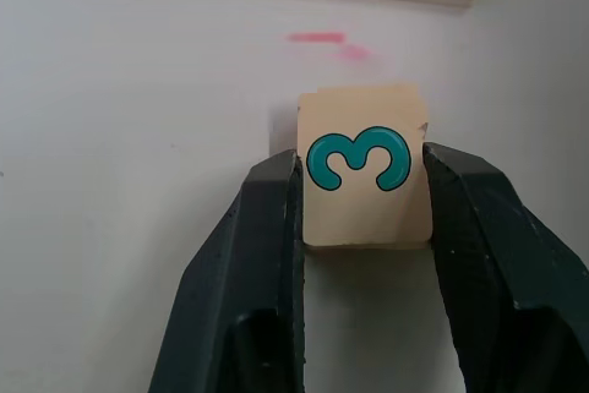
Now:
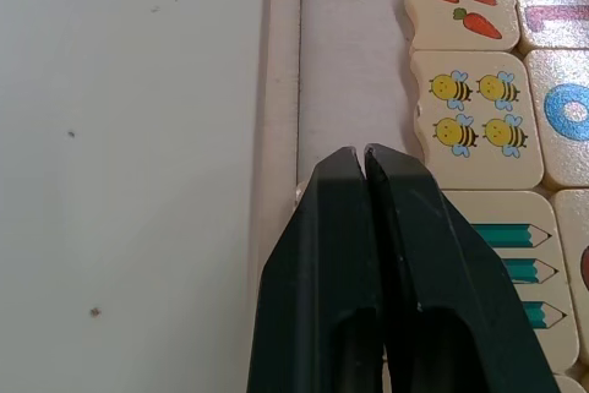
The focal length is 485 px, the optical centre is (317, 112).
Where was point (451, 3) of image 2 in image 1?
out of view
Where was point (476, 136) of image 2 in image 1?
out of view
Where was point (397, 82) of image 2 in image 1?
out of view
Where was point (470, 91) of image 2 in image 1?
out of view
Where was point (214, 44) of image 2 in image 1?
out of view
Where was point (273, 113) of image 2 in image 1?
out of view
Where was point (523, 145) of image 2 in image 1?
out of view
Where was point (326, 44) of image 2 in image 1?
out of view
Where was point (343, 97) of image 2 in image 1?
out of view
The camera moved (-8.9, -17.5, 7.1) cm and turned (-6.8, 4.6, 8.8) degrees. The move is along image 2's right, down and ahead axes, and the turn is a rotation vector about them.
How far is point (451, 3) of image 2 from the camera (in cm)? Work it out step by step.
Match in image 1: out of view, so can't triangulate
Depth by eye ≈ 12.8 cm
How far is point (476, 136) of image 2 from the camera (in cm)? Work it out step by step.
Match in image 1: out of view, so can't triangulate
Depth by eye ≈ 11.1 cm
